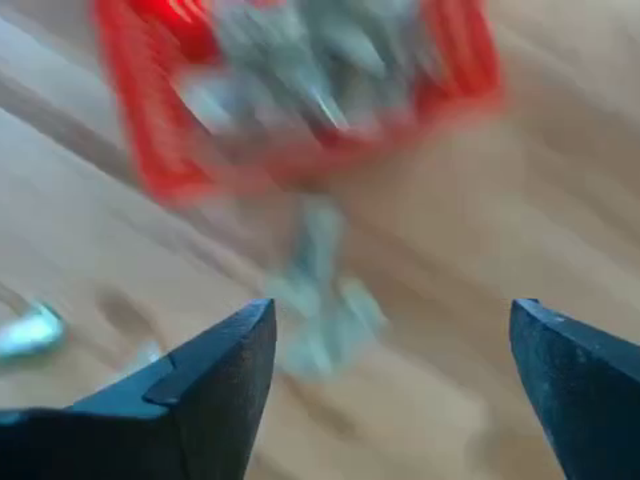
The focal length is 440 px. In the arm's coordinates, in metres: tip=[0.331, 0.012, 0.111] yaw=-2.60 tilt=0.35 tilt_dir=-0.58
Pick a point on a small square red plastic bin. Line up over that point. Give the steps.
Small square red plastic bin: at (156, 38)
Where the gripper would land: (415, 266)
Error right in the picture ≈ -0.121 m
Error up in the picture ≈ 0.110 m
Picture right, in the arm's axes = (cos(yaw), sin(yaw)) = (cos(-2.60), sin(-2.60)) = (-0.857, -0.516)
Picture up, in the arm's axes = (-sin(yaw), cos(yaw)) = (0.516, -0.857)
Move = error right * picture right + error up * picture up = -0.121 * (-0.857, -0.516) + 0.110 * (0.516, -0.857) = (0.160, -0.032) m
Goal = tip + move = (0.331, 0.012) + (0.160, -0.032) = (0.491, -0.020) m
Distance to move = sqrt(0.160^2 + (-0.032)^2) = 0.163 m
Already lined up (within 0.02 m)? 0.163 >= 0.02, so no
